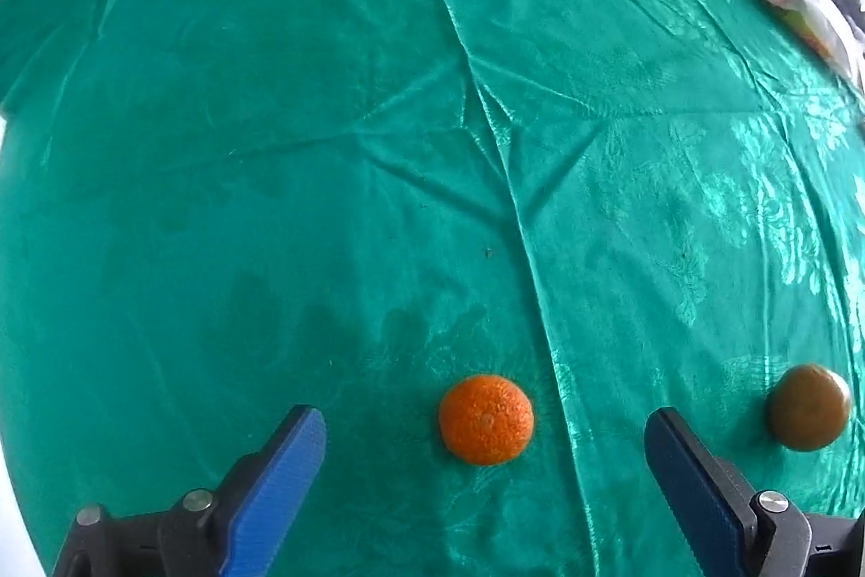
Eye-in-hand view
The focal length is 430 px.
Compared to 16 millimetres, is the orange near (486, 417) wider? yep
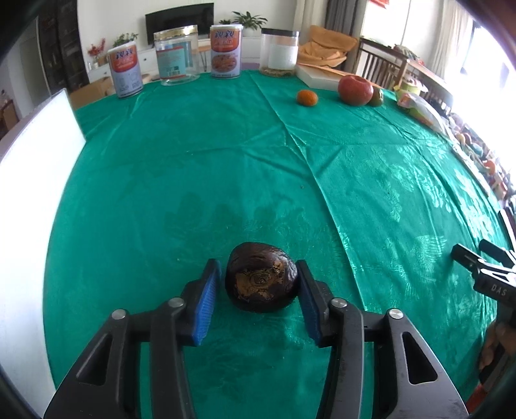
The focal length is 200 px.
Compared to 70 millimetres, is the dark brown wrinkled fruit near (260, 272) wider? nope
